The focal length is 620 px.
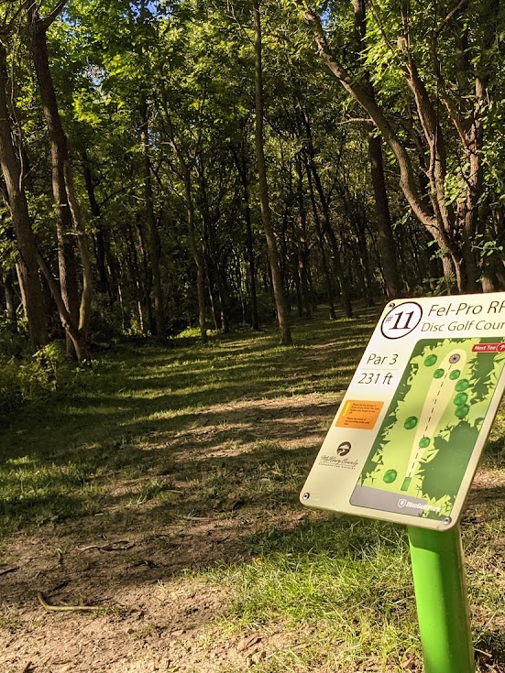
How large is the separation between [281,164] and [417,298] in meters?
27.3

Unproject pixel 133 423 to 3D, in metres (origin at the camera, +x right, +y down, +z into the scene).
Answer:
(-1.75, 1.29, 9.18)

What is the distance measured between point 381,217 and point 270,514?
988 cm

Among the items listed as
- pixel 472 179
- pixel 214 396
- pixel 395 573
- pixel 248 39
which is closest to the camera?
pixel 395 573

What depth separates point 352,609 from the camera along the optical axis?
3047 millimetres

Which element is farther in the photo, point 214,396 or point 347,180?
point 347,180

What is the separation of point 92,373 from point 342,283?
48.0 feet

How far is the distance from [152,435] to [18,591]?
4.24 m

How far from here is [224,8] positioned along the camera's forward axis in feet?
54.0

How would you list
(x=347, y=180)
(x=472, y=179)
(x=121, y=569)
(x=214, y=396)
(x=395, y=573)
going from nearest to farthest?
(x=395, y=573) → (x=121, y=569) → (x=472, y=179) → (x=214, y=396) → (x=347, y=180)

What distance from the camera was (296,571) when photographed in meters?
3.55

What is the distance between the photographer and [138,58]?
61.5 ft

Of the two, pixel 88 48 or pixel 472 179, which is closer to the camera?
pixel 472 179

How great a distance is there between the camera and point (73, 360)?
15.7m

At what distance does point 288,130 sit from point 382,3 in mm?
19747

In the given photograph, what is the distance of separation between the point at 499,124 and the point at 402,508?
5.97 m

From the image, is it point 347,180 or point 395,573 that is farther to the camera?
point 347,180

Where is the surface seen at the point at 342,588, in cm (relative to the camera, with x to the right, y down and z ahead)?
(49, 137, 324)

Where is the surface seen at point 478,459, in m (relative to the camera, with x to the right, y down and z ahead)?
(0.59, 0.32, 1.58)

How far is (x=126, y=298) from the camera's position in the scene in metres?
36.0

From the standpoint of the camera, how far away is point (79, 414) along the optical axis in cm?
1047

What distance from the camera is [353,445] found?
1.87m

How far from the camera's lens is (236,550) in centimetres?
412
